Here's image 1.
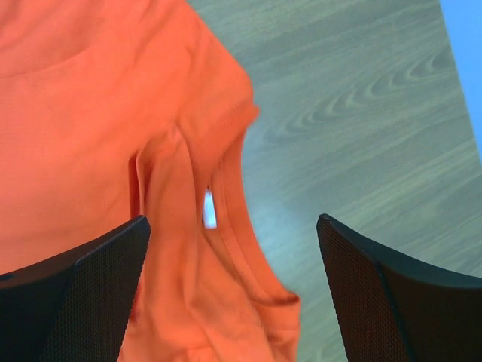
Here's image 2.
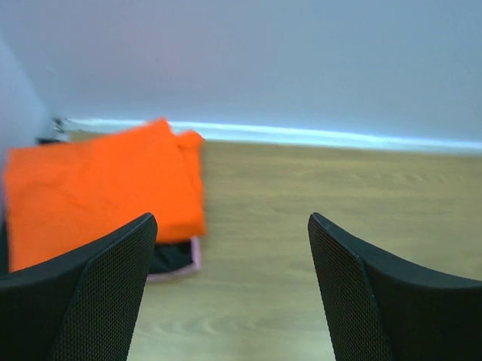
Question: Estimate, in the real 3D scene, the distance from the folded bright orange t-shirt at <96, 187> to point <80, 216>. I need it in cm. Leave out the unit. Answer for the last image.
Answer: 4.1

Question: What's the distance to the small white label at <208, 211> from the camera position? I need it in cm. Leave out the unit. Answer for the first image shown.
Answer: 24.4

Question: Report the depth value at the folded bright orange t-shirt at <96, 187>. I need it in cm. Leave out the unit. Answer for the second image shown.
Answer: 38.4

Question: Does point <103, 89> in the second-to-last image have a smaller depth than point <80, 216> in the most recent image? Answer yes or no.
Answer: Yes.

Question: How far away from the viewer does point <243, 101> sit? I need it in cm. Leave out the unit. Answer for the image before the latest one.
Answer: 24.5

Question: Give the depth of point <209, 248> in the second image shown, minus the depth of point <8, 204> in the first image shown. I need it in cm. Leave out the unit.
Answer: 22.6

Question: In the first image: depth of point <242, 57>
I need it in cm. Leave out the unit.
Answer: 24.4

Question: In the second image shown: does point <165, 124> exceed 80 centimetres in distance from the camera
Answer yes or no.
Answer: No.

